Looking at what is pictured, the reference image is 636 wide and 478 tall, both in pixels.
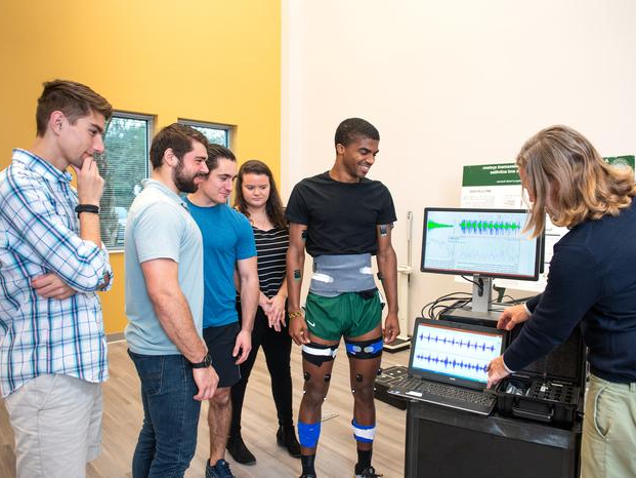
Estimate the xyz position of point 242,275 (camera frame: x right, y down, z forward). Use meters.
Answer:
(-0.33, 0.16, 2.15)

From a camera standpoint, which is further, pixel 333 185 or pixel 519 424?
pixel 333 185

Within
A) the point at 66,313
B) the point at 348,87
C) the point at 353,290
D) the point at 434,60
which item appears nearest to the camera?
the point at 66,313

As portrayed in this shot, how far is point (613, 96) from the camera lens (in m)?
3.24

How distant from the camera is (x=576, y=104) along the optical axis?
11.2 feet

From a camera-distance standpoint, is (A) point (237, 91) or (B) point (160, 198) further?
(A) point (237, 91)

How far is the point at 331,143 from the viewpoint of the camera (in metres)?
5.26

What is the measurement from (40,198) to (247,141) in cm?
430

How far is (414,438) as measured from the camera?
1.80 meters

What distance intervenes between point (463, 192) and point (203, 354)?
2791 millimetres

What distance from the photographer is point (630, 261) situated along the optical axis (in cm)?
118

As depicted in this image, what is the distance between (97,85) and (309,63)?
2.29 metres

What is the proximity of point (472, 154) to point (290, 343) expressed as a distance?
2.40 metres

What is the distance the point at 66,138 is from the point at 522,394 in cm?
159

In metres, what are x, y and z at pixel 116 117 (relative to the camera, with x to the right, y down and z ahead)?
(-1.93, -1.16, 4.68)

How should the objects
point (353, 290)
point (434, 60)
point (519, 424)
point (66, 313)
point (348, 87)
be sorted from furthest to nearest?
1. point (348, 87)
2. point (434, 60)
3. point (353, 290)
4. point (519, 424)
5. point (66, 313)

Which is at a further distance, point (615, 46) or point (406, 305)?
point (406, 305)

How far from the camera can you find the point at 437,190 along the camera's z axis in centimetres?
427

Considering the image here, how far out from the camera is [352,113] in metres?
5.04

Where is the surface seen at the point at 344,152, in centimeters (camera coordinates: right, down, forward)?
(11, -37, 209)

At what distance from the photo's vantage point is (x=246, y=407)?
309 centimetres

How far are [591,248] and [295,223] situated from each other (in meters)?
1.25

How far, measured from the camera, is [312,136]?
550 centimetres
